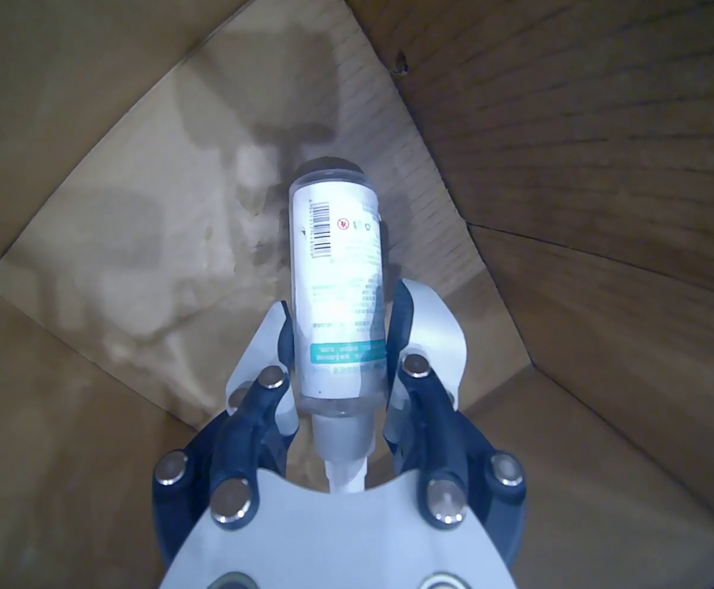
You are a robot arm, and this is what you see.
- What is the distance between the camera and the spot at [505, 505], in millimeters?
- Its depth is about 68 millimeters.
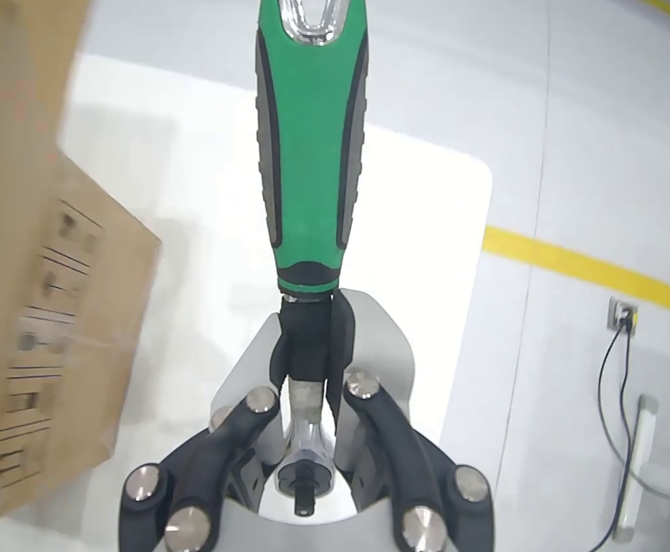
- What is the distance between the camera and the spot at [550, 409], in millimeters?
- Its depth is about 935 millimeters.
